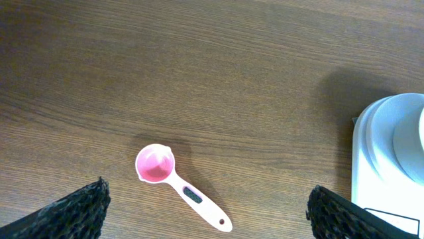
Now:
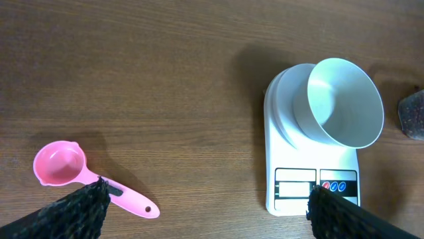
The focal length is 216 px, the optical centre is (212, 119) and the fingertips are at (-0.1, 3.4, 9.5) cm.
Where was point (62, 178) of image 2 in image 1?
[154, 177]
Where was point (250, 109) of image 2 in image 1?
[335, 137]
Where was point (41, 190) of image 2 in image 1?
[136, 184]
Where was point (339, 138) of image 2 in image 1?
out of view
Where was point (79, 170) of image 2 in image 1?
[168, 172]
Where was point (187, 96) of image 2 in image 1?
[269, 116]
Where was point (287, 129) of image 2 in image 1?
[381, 162]
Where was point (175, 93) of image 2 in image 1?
[258, 112]
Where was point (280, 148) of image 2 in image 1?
[369, 182]
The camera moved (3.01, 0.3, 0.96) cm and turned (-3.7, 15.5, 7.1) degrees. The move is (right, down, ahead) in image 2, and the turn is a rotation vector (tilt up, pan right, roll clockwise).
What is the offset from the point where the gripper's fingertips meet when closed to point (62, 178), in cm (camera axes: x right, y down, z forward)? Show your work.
Same point in image 1: (154, 177)
Lens distortion: small
Corrected for the turn = (154, 177) rotated by (3.7, -15.5, -7.1) degrees = (94, 179)
Shift in x = 94 - 62 = 32 px
Pixels from centre = 94 - 212 = -118 px
Depth = (focal length * move right - pixels from centre * move ahead) / shift = (216 * 3.01 - (-118) * 0.96) / 32 = (650.16 - (-113.28)) / 32 = 763.44 / 32 = 23.9 cm
Right of the camera: about -16.8 cm
Down from the camera: about 6.5 cm
Offset = (right, down, depth) - fingertips = (-16.8, 6.5, 23.9) - (-0.1, 3.4, 9.5) = (-16.7, 3.1, 14.4) cm
Would closing now pinch that exact spot? no
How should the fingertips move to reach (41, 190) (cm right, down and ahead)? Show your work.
Same point in image 1: (136, 184)
Lens distortion: small
Corrected for the turn = (136, 184) rotated by (3.7, -15.5, -7.1) degrees = (74, 191)
Shift in x = 74 - 41 = 33 px
Pixels from centre = 74 - 212 = -138 px
Depth = (focal length * move right - pixels from centre * move ahead) / shift = (216 * 3.01 - (-138) * 0.96) / 33 = (650.16 - (-132.48)) / 33 = 782.64 / 33 = 23.7 cm
Right of the camera: about -19.0 cm
Down from the camera: about 7.9 cm
Offset = (right, down, depth) - fingertips = (-19.0, 7.9, 23.7) - (-0.1, 3.4, 9.5) = (-18.9, 4.5, 14.2) cm
Would closing now pinch that exact spot? no
